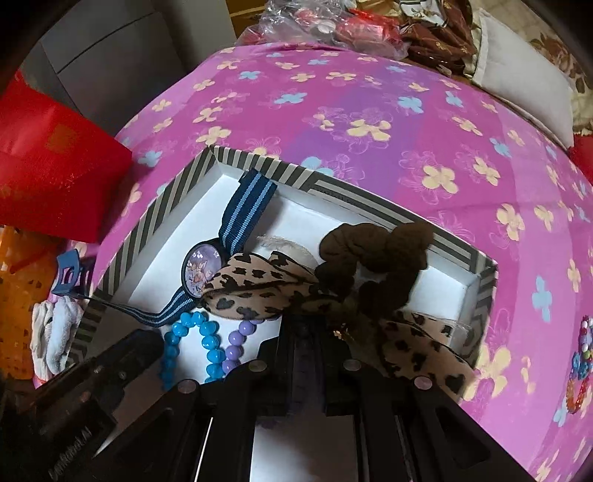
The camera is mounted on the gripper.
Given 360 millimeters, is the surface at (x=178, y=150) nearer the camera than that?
yes
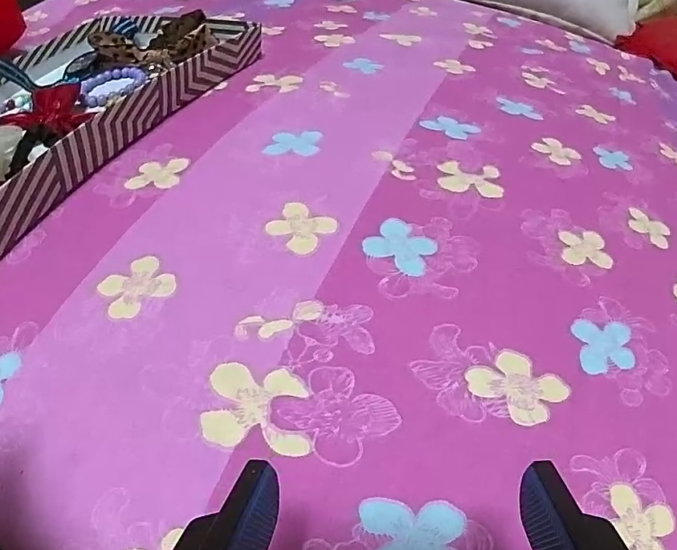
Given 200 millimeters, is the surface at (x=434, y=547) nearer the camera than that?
yes
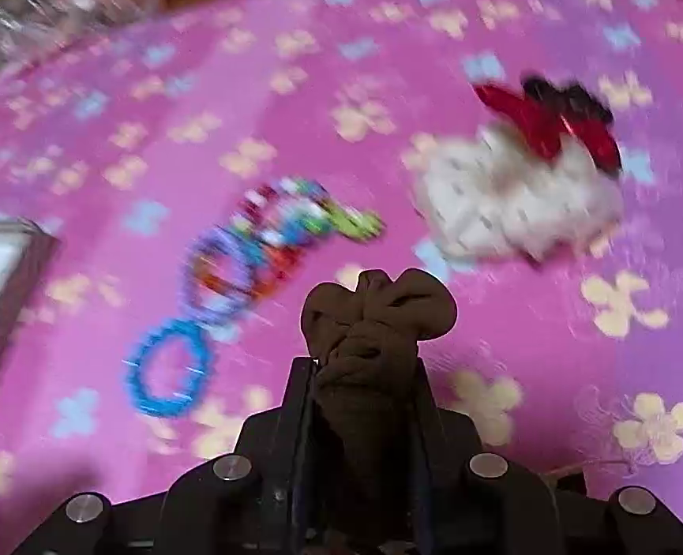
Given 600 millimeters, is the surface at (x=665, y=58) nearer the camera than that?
yes
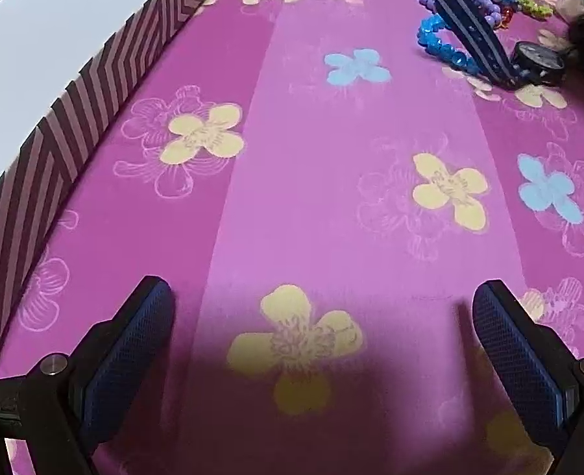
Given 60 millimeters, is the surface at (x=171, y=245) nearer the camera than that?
no
